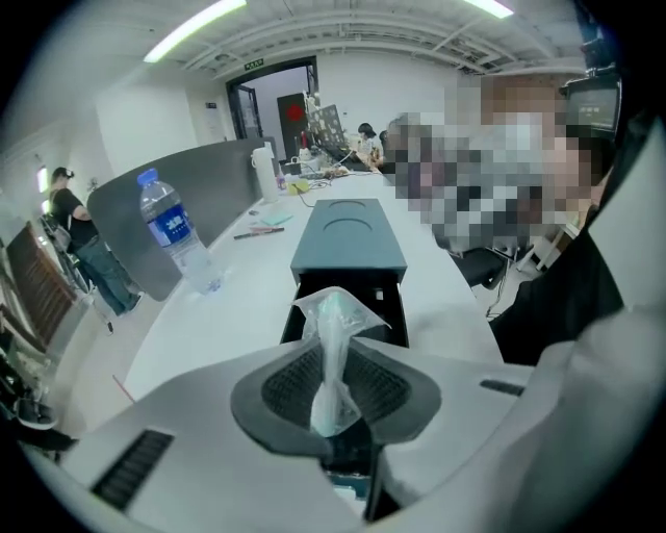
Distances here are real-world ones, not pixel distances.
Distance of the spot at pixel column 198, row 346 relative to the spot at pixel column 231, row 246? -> ~0.263 meters
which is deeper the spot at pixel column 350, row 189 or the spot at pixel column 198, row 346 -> The spot at pixel column 350, row 189
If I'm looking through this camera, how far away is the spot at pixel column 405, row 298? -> ~0.228 meters
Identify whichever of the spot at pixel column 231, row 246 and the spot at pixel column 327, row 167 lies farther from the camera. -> The spot at pixel column 327, row 167
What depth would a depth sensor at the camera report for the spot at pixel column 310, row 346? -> ~0.090 meters
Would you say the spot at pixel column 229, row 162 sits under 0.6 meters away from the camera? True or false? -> True
